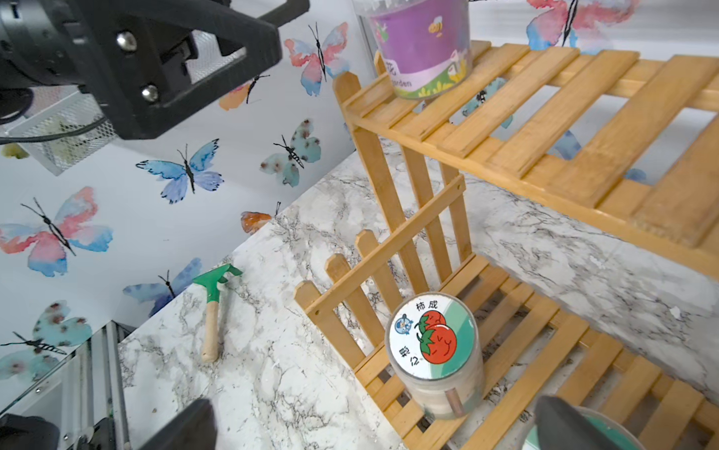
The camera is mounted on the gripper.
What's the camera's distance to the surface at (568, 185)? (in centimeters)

13.1 centimetres

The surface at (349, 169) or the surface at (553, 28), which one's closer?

the surface at (553, 28)

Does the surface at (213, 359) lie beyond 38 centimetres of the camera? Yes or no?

yes

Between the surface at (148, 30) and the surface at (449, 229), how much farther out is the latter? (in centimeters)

36.2 centimetres

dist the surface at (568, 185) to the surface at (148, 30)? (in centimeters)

18.4 centimetres

